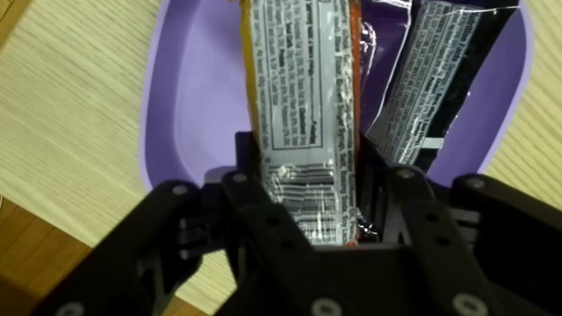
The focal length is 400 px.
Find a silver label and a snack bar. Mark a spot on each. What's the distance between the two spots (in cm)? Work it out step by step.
Silver label: pixel (437, 68), depth: about 19.0 cm
Snack bar: pixel (302, 79), depth: about 14.3 cm
Difference across the image: about 7.3 cm
Depth difference = 19.0 - 14.3 = 4.7 cm
Straight-line distance = sqrt(difference across the image^2 + depth difference^2) = sqrt(7.3^2 + 4.7^2) = 8.7 cm
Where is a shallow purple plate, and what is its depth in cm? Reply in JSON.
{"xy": [162, 85], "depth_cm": 20.5}
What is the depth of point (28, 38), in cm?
21.4
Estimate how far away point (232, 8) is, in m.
0.209
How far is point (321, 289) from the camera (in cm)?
7.3
